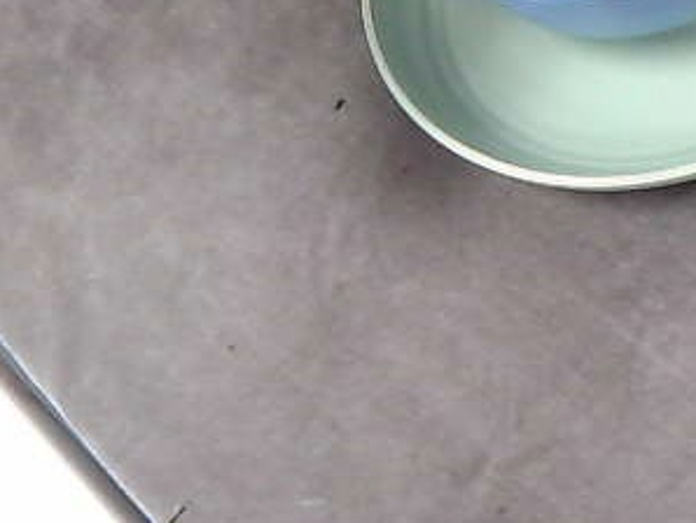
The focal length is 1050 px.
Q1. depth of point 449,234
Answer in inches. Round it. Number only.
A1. 14

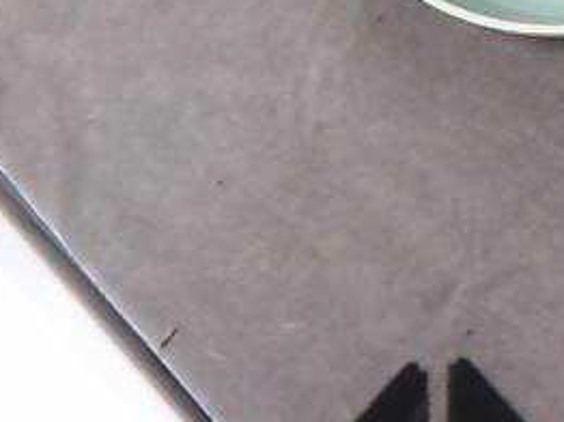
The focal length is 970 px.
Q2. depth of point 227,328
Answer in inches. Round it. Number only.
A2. 14

